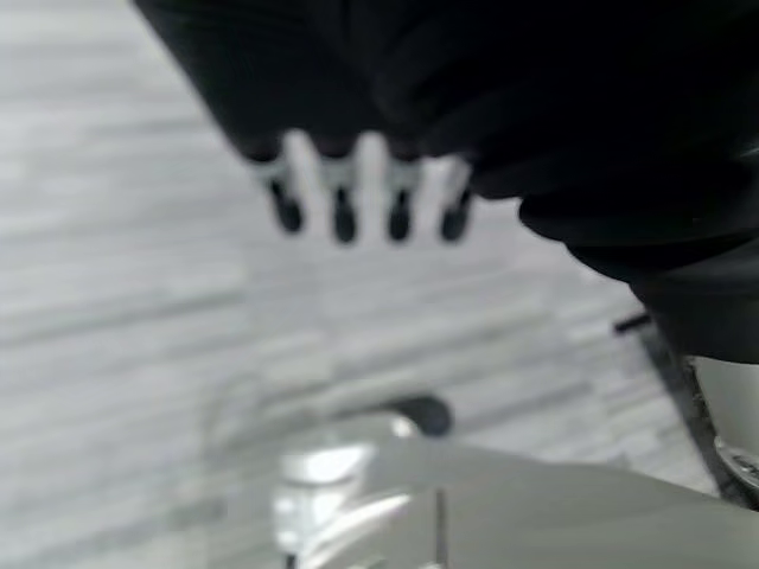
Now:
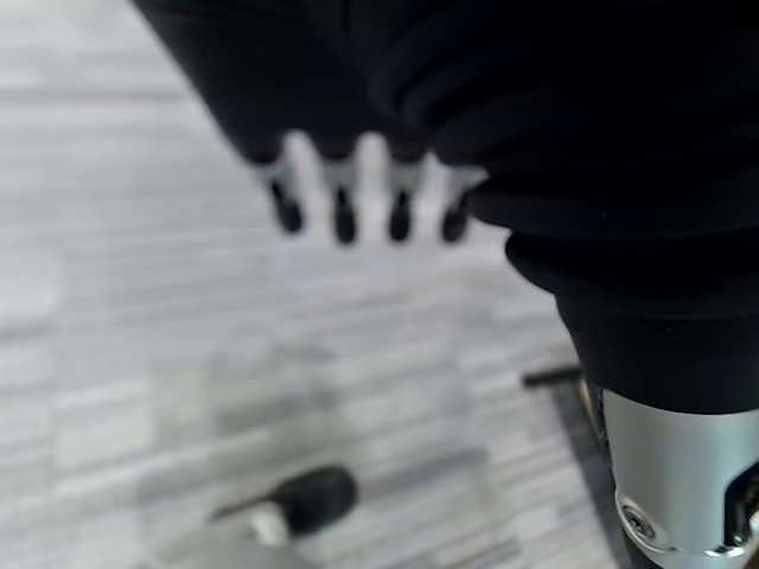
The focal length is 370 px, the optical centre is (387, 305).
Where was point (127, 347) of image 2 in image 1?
[302, 303]
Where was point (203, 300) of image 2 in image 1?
[350, 267]
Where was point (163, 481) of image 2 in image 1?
[344, 403]
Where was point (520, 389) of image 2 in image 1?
[612, 334]
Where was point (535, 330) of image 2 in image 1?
[618, 284]
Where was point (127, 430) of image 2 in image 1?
[312, 365]
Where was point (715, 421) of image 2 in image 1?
out of view
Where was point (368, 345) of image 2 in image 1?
[480, 299]
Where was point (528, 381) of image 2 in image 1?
[618, 327]
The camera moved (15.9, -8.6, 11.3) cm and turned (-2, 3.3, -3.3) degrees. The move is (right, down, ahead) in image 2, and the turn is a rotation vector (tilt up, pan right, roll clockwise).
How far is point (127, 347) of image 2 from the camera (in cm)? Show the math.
Match in image 1: (302, 303)
Lens distortion: small
Without the rotation = (302, 303) rotated by (2, -3.3, 3.3) degrees = (280, 284)
Disparity in x = 280 − 127 = 153 px
Pixels from centre = 280 − 387 = -107 px
Depth = (focal length × move right − pixels from centre × move ahead) / disparity = (370 × 15.9 − (-107) × 11.3) / 153 = (5883 − (-1209.1)) / 153 = 7092.1 / 153 = 46.4 cm
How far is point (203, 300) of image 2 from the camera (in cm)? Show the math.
Match in image 1: (350, 267)
Lens distortion: small
Without the rotation = (350, 267) rotated by (2, -3.3, 3.3) degrees = (331, 251)
Disparity in x = 331 − 203 = 128 px
Pixels from centre = 331 − 387 = -56 px
Depth = (focal length × move right − pixels from centre × move ahead) / disparity = (370 × 15.9 − (-56) × 11.3) / 128 = (5883 − (-632.8)) / 128 = 6515.8 / 128 = 50.9 cm
